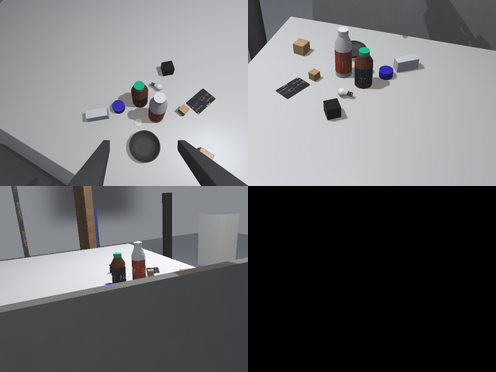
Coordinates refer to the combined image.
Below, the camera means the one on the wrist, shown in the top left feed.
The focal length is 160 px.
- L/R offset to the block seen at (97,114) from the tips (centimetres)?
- 10.9 cm to the left to line up with the block seen at (97,114).
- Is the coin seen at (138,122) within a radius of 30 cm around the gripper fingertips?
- No.
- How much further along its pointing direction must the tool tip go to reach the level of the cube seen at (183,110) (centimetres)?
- Roughly 35.5 cm ahead of the tips.
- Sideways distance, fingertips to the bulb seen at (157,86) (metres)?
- 0.094 m to the right, roughly.
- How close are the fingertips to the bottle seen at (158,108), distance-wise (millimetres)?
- Approximately 274 mm.
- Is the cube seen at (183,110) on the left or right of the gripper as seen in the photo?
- I'd say right.
